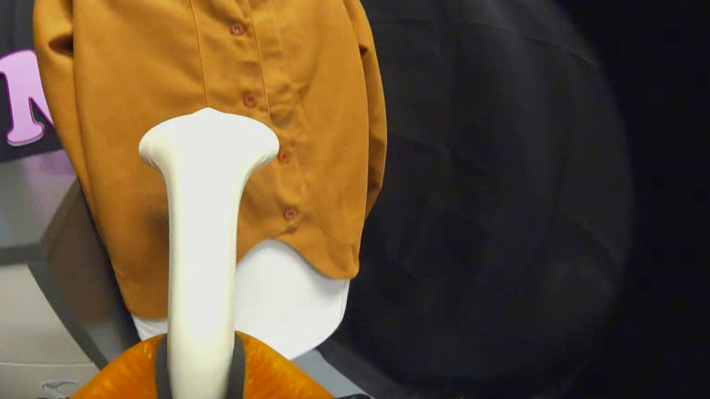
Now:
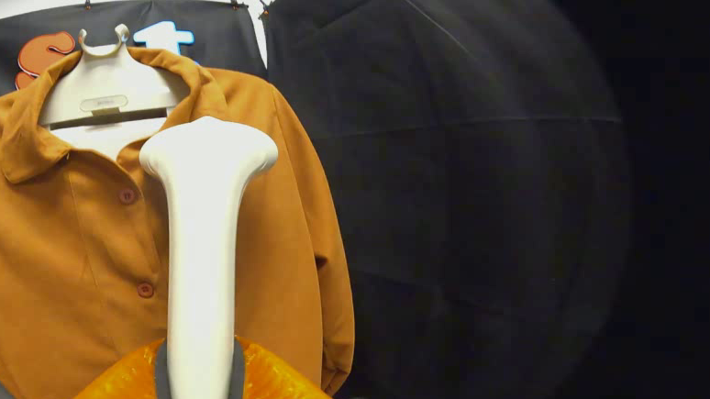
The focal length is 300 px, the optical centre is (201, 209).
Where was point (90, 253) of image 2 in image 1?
[195, 7]
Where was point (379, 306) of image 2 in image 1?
[388, 166]
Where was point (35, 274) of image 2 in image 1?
[143, 19]
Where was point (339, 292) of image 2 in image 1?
[373, 92]
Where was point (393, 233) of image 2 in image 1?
[404, 99]
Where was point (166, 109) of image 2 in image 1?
out of view
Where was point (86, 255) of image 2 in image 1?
[192, 9]
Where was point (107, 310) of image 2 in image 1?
[202, 52]
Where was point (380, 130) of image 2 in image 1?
[396, 18]
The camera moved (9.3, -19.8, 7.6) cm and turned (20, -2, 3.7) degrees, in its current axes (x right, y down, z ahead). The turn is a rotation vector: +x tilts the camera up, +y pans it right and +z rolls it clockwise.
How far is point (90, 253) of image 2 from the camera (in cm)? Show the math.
Match in image 1: (195, 7)
Lens distortion: too large to triangulate
Estimated depth ≈ 26.0 cm
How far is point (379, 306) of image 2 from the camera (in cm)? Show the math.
Match in image 1: (388, 166)
Lens distortion: too large to triangulate
Estimated depth ≈ 61.0 cm
